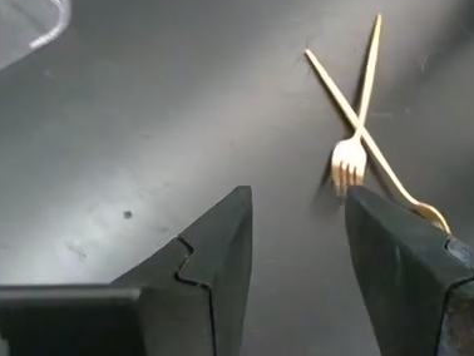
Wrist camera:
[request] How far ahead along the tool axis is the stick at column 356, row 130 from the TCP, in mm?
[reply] 218 millimetres
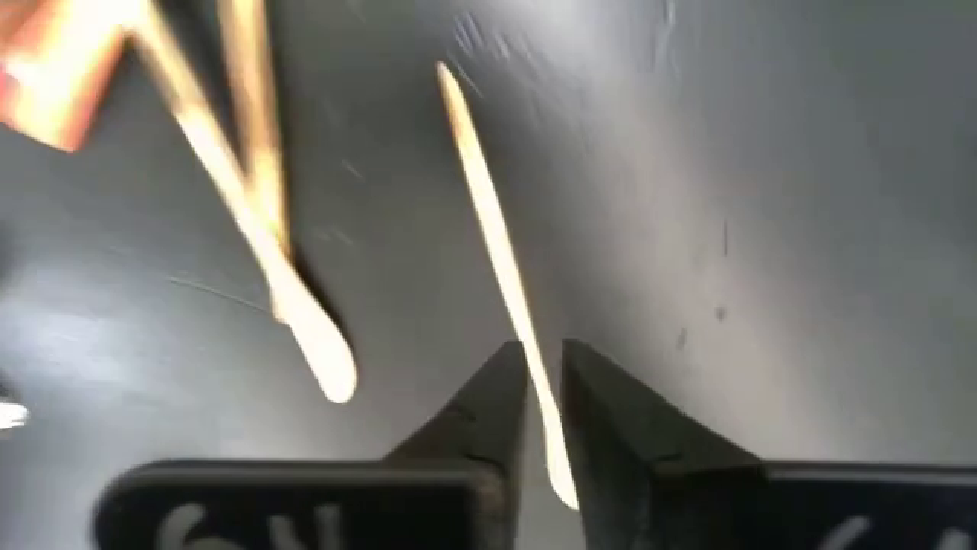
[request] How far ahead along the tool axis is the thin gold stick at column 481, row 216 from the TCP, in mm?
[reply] 89 millimetres
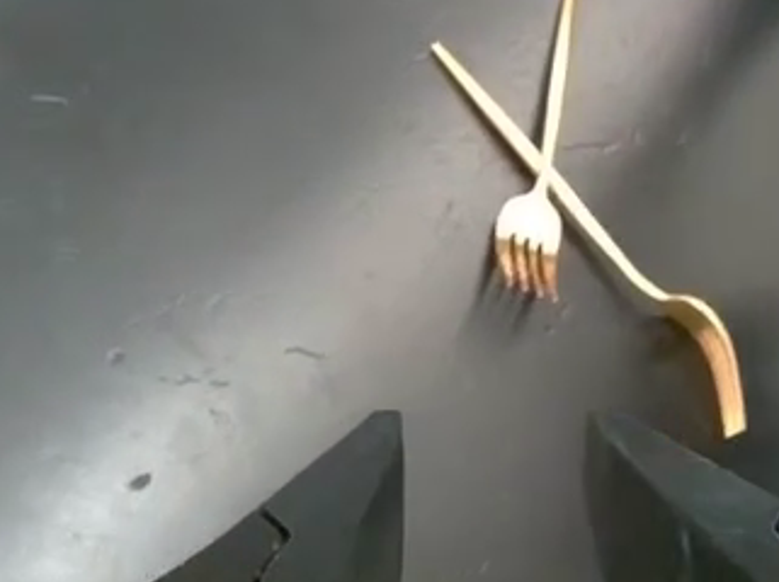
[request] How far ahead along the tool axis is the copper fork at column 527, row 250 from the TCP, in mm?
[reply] 215 millimetres
